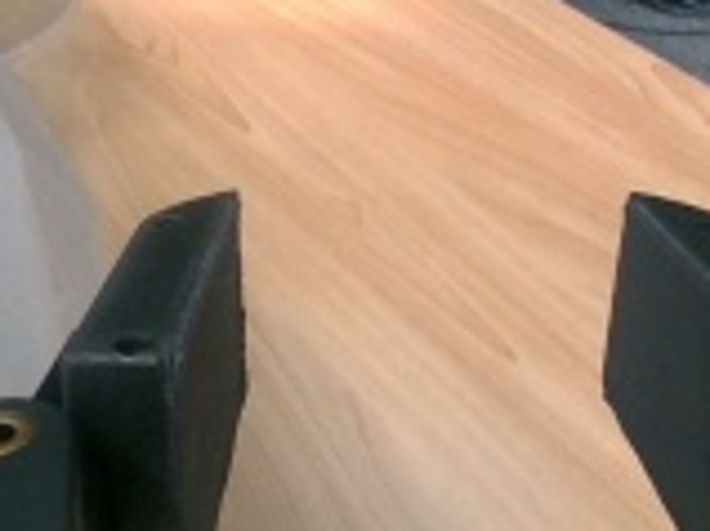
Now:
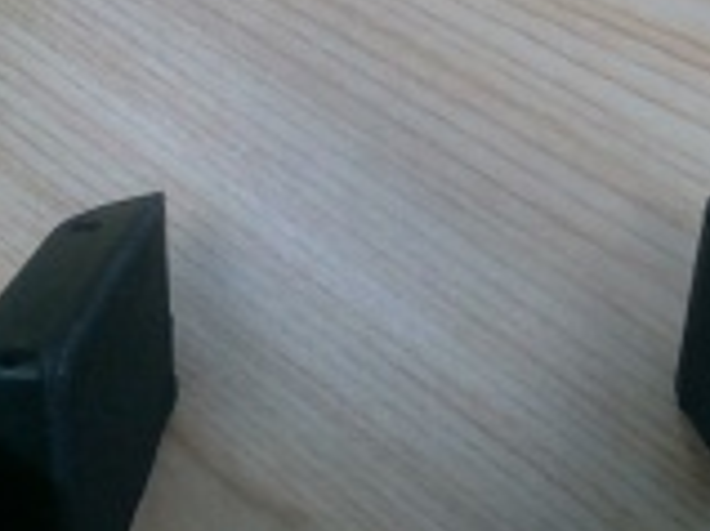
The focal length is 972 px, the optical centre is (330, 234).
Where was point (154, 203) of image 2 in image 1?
on the gripper
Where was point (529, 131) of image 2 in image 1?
out of view
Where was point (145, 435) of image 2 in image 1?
on the gripper
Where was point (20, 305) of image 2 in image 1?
on the gripper
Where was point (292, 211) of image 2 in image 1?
out of view
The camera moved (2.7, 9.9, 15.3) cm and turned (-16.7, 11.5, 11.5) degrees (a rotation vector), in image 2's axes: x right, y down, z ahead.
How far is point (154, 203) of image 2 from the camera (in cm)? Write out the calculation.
Same point in image 1: it moves with the camera, so can't triangulate
Depth by eye ≈ 9.1 cm
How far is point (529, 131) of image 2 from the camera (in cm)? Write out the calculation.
Same point in image 1: out of view, so can't triangulate
Depth by eye ≈ 12.4 cm
